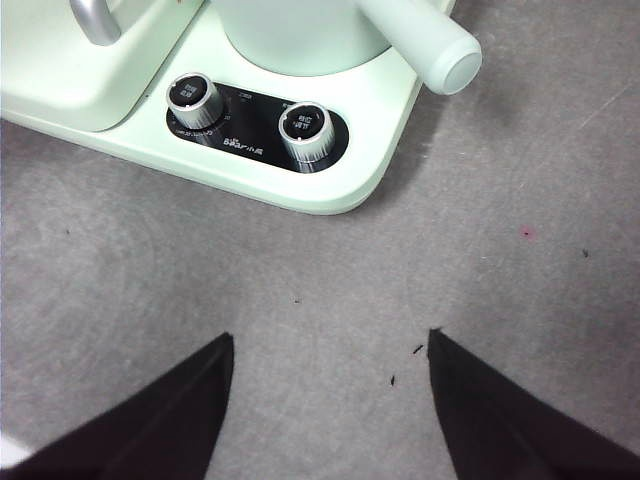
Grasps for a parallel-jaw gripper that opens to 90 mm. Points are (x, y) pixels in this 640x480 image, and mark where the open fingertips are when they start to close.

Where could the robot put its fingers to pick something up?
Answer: [[164, 126], [233, 88]]

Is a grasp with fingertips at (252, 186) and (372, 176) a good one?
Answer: No

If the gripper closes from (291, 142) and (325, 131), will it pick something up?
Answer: No

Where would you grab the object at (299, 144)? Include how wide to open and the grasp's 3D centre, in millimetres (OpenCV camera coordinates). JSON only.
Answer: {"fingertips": [[269, 149], [348, 124]], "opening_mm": 54, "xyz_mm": [-12, -66, 292]}

